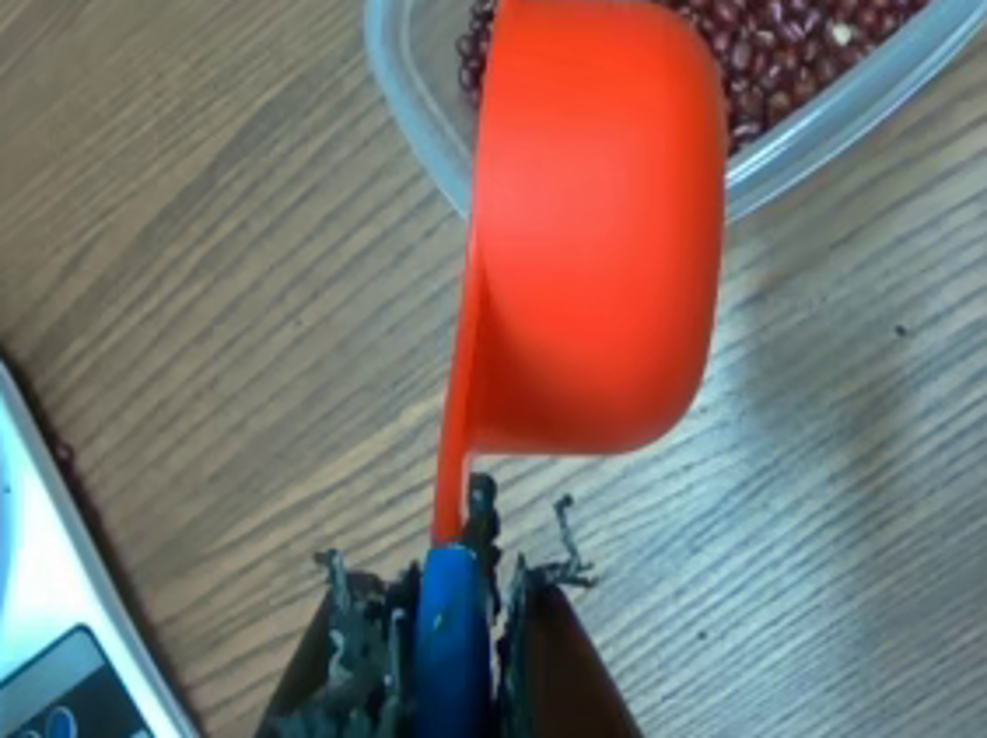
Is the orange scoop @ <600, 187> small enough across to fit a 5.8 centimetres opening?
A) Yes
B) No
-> A)
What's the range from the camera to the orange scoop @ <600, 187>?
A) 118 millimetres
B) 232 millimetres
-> A)
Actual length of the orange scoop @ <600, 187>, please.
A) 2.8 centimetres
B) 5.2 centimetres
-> B)
